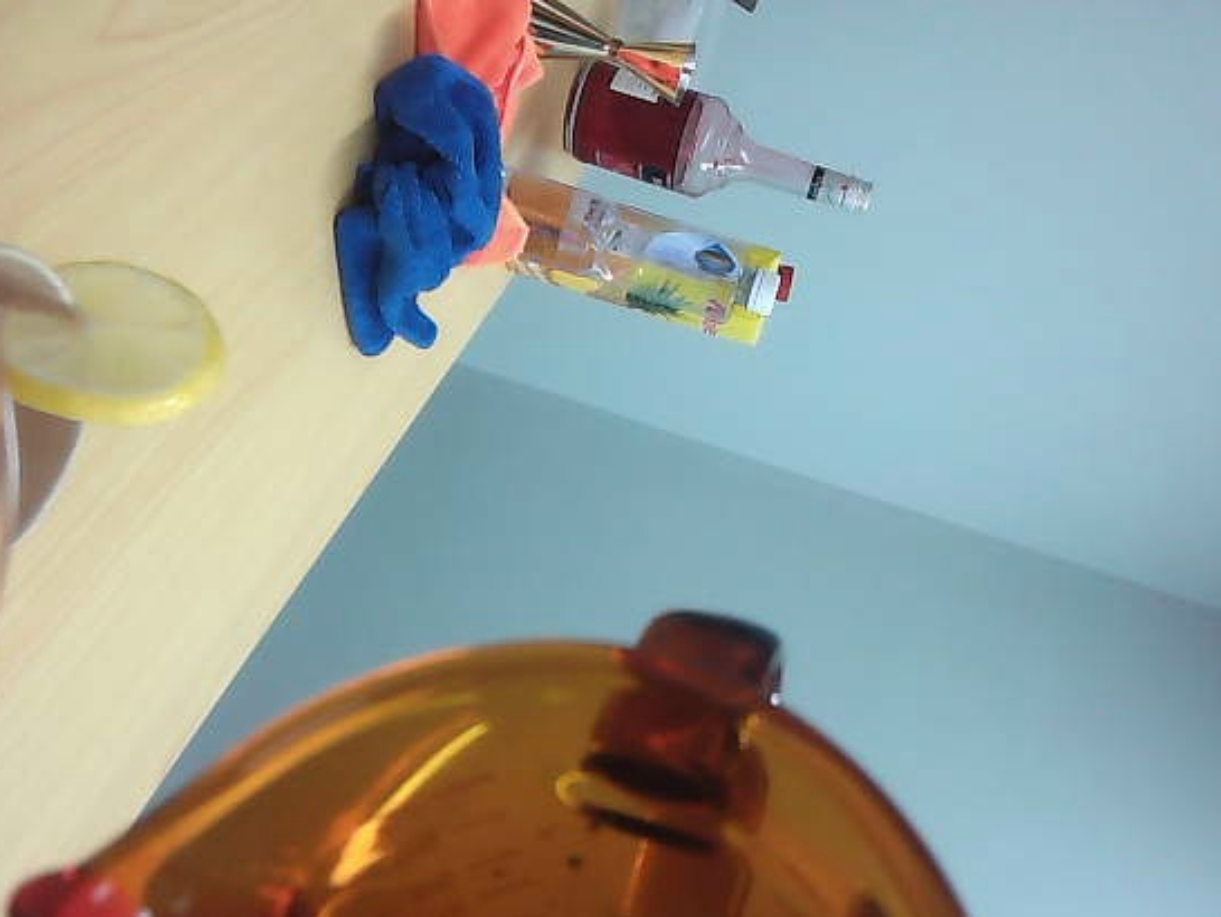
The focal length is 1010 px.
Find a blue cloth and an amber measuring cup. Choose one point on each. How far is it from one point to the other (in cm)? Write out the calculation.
Blue cloth: pixel (426, 202), depth ≈ 56.2 cm
Amber measuring cup: pixel (540, 855), depth ≈ 8.7 cm
Offset across the image ≈ 24.6 cm
Depth offset = 56.2 - 8.7 = 47.5 cm
Total distance = sqrt(offset across the image^2 + depth offset^2) = sqrt(24.6^2 + 47.5^2) = 53.5 cm
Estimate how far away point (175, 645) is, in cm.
54.1
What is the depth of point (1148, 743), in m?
2.161
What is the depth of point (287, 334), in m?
0.550
